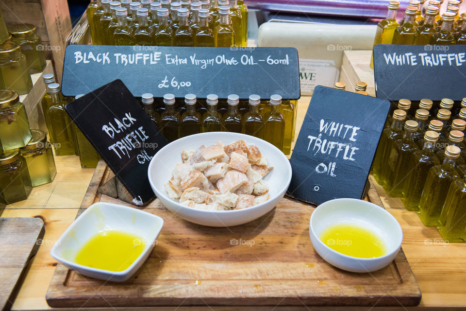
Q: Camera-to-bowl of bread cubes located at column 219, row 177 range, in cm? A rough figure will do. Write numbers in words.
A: eighty-three centimetres
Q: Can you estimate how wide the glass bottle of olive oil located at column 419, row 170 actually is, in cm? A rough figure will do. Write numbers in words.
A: three centimetres
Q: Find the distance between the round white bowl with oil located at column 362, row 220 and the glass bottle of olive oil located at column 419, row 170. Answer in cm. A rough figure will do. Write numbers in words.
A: thirteen centimetres
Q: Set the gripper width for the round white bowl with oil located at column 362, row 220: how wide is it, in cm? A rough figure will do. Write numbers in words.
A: twelve centimetres
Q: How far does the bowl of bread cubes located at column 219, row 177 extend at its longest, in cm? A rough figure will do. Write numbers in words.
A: twenty centimetres
